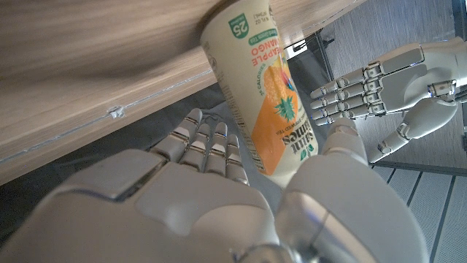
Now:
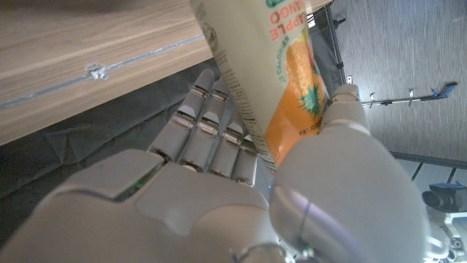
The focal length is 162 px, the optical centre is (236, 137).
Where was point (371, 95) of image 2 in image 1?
hidden
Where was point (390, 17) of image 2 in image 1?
[375, 36]
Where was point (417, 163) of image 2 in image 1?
[417, 172]
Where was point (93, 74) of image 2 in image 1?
[112, 114]
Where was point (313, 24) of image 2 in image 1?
[305, 48]
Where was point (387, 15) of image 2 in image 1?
[372, 35]
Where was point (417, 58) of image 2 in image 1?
hidden
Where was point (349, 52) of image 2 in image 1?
[341, 70]
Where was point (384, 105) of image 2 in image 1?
[378, 117]
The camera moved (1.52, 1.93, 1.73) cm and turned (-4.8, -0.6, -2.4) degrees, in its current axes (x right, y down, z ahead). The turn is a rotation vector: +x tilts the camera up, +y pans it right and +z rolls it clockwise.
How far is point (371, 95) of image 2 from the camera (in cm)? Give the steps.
In image 1: hidden, so can't triangulate
Depth ≈ 157.1 cm
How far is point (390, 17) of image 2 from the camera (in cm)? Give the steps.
In image 1: (375, 36)
Lens distortion: small, but non-square pixels can throw off triangulation
Depth ≈ 117.7 cm
